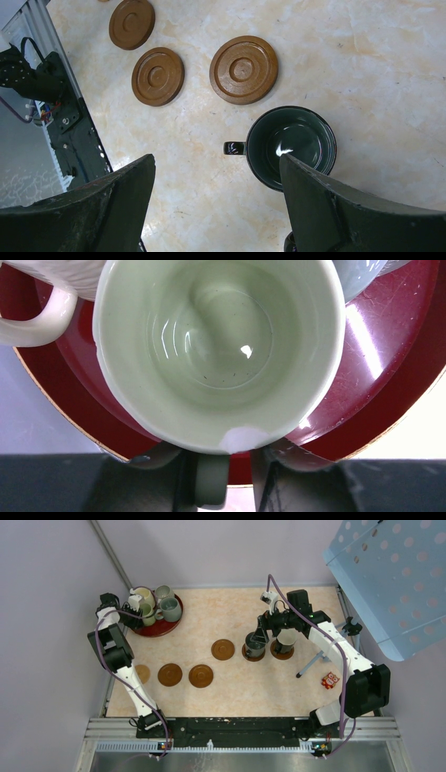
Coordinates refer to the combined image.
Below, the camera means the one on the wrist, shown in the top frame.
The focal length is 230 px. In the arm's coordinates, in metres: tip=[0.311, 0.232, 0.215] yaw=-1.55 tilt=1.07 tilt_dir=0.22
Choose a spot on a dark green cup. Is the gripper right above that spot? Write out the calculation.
Dark green cup: at (290, 147)
Going straight down, the gripper lands at: (250, 161)
Gap right in the picture ≈ 0.039 m
Gap up in the picture ≈ 0.020 m
Picture right, in the arm's axes = (cos(yaw), sin(yaw)) = (cos(-1.55), sin(-1.55)) = (0.021, -1.000)
Picture up, in the arm's axes = (-sin(yaw), cos(yaw)) = (1.000, 0.021)
Move = gap right × picture right + gap up × picture up = 0.039 × (0.021, -1.000) + 0.020 × (1.000, 0.021) = (0.021, -0.039) m
Goal = tip + move = (0.311, 0.232) + (0.021, -0.039) = (0.332, 0.193) m
Distance to move = √(0.021² + (-0.039)²) = 0.044 m
Lined up (within 0.02 m)? 0.044 ≥ 0.02, so no
